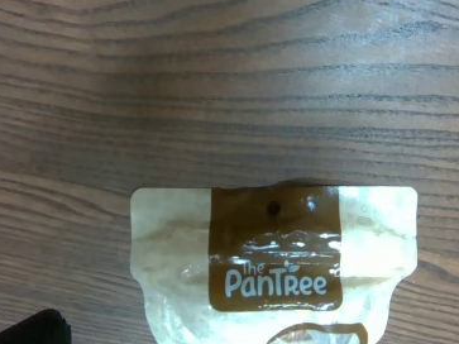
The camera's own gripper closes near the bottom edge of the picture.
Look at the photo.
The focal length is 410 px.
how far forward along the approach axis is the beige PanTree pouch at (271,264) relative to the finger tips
around 10.5 cm
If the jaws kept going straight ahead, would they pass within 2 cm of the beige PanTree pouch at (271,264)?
nope
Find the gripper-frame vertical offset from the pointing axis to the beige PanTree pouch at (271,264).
5.8 cm down
